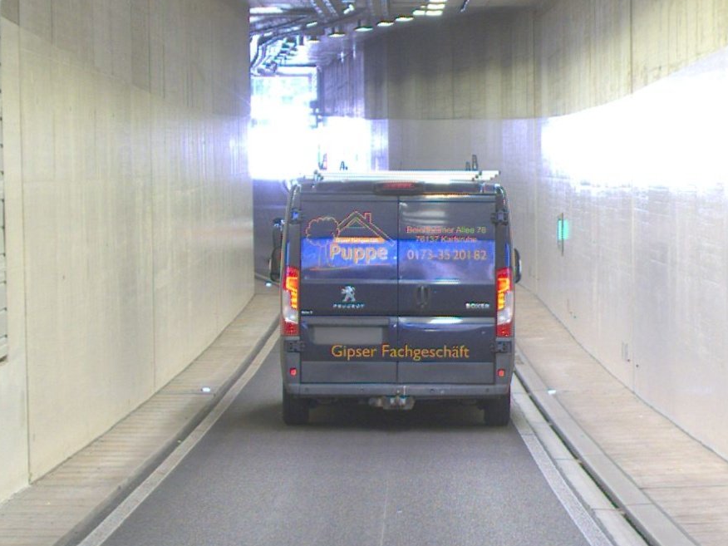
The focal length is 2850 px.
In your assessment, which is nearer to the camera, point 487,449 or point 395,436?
point 487,449

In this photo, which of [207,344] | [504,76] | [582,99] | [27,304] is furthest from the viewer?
[504,76]

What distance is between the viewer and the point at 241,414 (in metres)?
27.0

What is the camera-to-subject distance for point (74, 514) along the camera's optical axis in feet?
56.3

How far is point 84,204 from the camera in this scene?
2097 cm

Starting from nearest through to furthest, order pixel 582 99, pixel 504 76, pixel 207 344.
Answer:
1. pixel 207 344
2. pixel 582 99
3. pixel 504 76

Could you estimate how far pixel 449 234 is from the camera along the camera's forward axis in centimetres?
2389

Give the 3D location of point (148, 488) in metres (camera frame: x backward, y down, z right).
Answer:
(-19.36, 1.45, -1.47)

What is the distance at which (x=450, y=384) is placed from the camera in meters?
23.9

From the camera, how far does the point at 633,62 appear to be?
105 feet

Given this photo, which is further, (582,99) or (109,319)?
(582,99)

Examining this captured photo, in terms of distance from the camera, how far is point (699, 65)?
24.6 meters

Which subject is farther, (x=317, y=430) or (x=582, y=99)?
(x=582, y=99)

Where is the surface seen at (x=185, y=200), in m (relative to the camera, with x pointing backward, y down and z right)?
(-29.64, -0.75, -1.85)

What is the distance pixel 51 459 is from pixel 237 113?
19509 mm

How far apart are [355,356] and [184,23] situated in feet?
22.7

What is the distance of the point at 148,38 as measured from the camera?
84.8ft

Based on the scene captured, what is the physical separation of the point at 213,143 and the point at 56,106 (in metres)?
14.7

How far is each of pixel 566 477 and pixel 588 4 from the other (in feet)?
70.4

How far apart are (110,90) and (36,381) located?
5.00m

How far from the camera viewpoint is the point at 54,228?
753 inches

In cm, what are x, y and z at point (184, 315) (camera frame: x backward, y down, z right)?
(-2935, 43, -185)

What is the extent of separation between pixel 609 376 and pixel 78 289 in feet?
41.8
